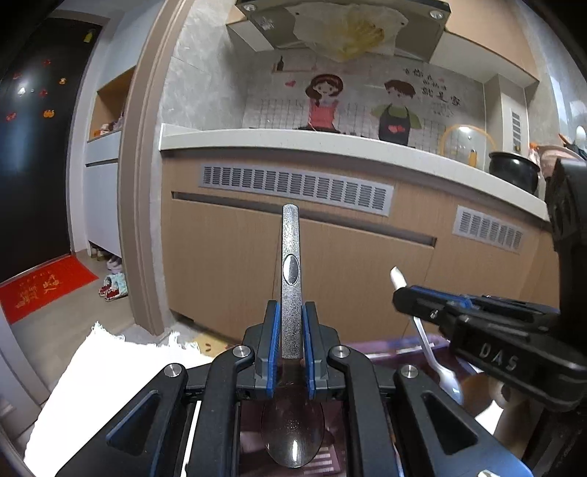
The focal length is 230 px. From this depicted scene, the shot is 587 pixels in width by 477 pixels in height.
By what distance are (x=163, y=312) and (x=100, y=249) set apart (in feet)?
3.799

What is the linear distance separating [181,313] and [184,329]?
3.85 inches

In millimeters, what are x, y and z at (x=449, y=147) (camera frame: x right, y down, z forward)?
(799, -517, 855)

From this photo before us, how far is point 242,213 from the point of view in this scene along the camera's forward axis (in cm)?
66.9

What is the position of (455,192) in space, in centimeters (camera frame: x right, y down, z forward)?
(43.0, -15.2, 47.1)

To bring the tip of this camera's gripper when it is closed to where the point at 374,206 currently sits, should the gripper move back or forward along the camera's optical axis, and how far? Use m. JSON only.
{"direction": "forward", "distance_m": 0.421}

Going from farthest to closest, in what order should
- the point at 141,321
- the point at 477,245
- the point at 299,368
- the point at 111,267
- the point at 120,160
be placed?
1. the point at 111,267
2. the point at 141,321
3. the point at 120,160
4. the point at 477,245
5. the point at 299,368

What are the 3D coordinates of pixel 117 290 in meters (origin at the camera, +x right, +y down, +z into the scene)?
(-1.029, 0.240, 1.020)

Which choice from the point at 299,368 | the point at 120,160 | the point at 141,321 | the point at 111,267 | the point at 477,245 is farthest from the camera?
the point at 111,267

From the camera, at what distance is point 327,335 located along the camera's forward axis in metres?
0.095

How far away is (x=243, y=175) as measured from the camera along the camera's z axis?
63.4cm

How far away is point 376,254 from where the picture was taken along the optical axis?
22.88 inches

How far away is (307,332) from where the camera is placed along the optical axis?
0.316 ft

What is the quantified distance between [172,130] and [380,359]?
0.933 meters

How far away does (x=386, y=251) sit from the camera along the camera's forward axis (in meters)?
0.570

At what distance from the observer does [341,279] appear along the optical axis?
632 mm

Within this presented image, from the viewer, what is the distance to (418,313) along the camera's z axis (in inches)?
4.83

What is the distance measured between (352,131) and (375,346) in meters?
1.115

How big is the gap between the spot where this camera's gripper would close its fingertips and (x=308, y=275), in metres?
0.533

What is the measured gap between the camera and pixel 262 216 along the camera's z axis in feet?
2.143

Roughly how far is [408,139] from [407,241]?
2.331 feet

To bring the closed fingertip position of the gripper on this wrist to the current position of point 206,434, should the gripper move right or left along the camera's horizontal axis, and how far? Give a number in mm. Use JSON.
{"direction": "left", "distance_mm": 23}

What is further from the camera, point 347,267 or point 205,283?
point 205,283

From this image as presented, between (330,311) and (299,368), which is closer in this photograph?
(299,368)

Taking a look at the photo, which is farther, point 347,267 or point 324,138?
point 347,267

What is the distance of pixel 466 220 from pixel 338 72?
1005mm

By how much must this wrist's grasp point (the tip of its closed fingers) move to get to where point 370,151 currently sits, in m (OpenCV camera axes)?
(0.192, -0.275, 0.362)
